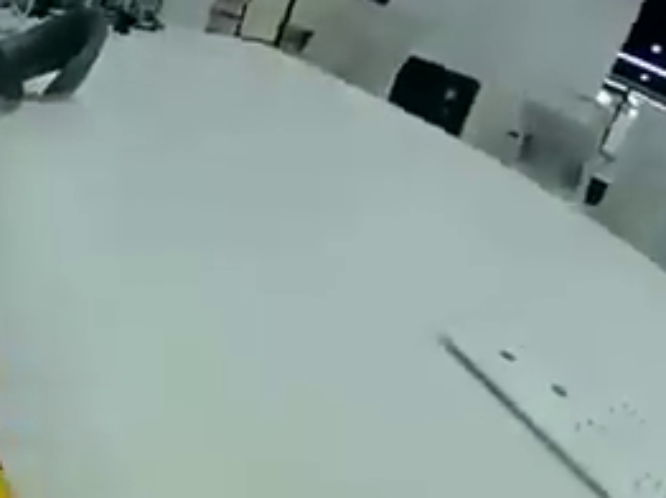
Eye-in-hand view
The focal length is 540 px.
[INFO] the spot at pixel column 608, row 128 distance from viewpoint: 213.5 centimetres
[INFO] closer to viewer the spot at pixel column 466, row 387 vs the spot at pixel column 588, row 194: the spot at pixel column 466, row 387
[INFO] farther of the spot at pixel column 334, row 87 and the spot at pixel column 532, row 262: the spot at pixel column 334, row 87
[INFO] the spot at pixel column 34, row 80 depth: 49.0 centimetres
